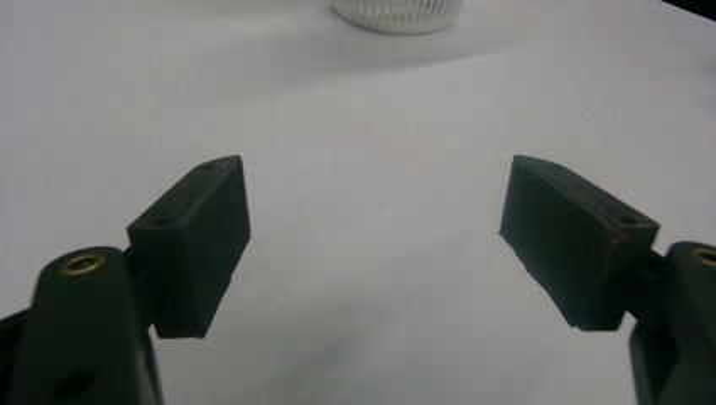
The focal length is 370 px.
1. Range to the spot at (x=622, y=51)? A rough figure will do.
38 centimetres
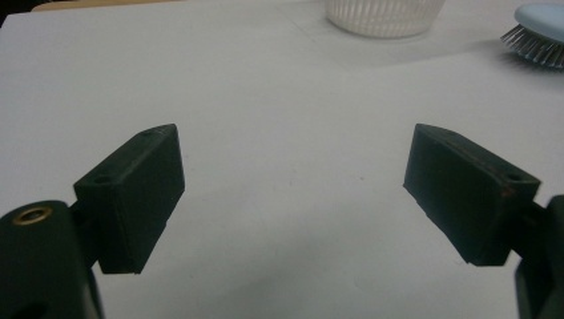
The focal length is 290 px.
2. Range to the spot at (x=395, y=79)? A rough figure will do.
25 centimetres
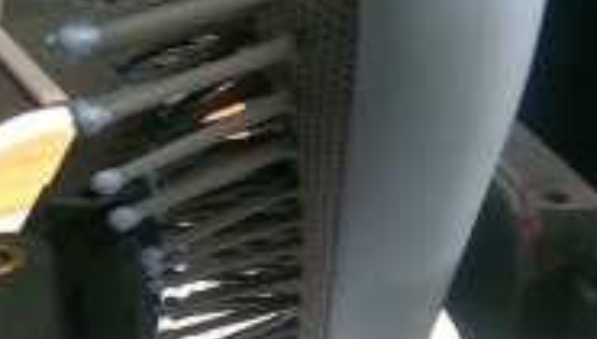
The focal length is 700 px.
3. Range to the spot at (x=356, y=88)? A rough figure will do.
7 centimetres
